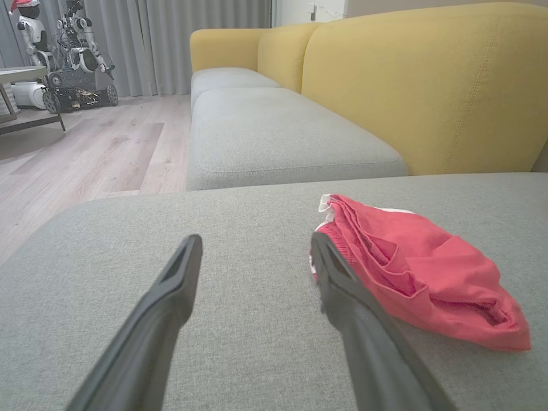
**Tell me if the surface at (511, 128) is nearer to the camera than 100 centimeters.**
Yes

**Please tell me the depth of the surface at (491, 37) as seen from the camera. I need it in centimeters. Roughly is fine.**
59 centimeters

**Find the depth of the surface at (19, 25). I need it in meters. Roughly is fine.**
2.46 meters

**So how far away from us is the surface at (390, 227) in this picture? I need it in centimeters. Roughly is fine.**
27 centimeters

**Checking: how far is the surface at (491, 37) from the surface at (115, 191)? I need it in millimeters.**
1355 millimeters

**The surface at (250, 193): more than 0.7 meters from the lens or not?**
No

